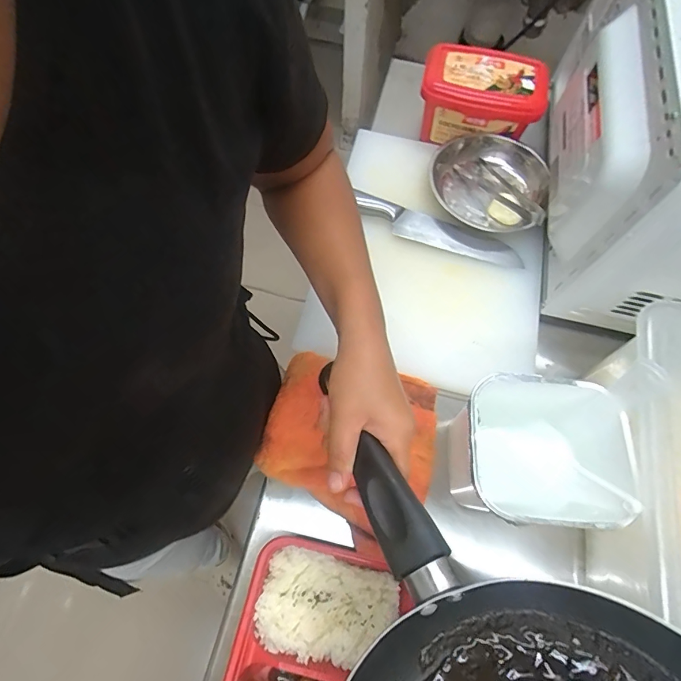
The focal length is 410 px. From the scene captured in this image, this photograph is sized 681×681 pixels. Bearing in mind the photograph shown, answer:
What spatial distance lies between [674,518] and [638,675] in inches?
5.27

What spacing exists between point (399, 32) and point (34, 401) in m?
1.929

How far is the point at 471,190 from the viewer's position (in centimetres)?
55.8

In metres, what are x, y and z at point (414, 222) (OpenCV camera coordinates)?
(0.094, -0.149, 0.525)

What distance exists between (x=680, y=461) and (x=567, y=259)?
224 millimetres

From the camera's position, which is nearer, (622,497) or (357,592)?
(622,497)

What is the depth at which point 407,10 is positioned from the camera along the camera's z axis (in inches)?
62.09

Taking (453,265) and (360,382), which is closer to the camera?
(360,382)

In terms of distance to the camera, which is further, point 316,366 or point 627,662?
point 316,366

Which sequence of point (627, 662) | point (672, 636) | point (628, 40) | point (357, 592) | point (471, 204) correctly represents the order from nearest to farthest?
point (672, 636) → point (627, 662) → point (357, 592) → point (628, 40) → point (471, 204)

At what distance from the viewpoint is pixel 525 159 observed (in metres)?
0.543

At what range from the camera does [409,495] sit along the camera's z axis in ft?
0.884

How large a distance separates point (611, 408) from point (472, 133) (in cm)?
40.4

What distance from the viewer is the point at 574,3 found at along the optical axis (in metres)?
1.311

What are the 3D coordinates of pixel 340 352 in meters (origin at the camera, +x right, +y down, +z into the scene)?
(0.000, 0.009, 0.307)

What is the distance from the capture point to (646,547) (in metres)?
0.302

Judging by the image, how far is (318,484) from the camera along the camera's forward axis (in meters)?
0.407

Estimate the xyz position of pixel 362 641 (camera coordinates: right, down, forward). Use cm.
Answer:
(1.9, 25.3, 34.9)

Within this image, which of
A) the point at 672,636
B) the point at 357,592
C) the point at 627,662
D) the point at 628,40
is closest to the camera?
the point at 672,636

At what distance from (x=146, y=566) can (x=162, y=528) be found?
24.2 centimetres

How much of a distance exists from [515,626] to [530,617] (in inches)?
0.42

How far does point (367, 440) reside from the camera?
0.290 m

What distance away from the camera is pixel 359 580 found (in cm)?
36.5
